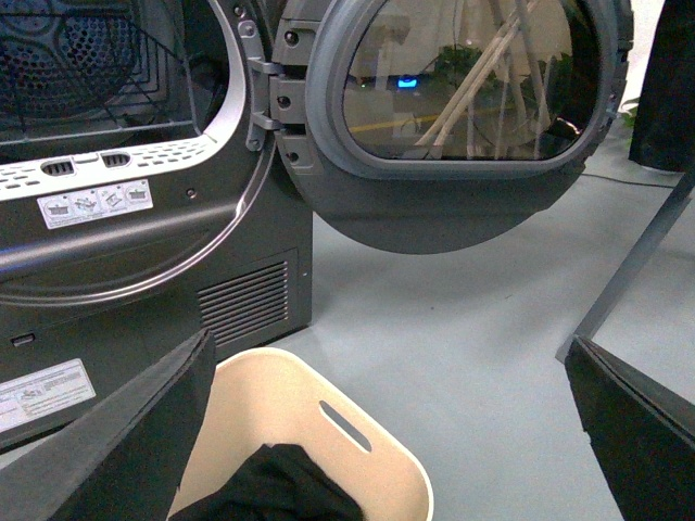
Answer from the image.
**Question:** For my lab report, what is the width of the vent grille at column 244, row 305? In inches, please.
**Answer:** roughly 6.0in

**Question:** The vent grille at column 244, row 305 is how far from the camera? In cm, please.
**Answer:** The depth is 73.6cm.

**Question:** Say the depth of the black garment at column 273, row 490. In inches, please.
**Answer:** Somewhere near 19.5in.

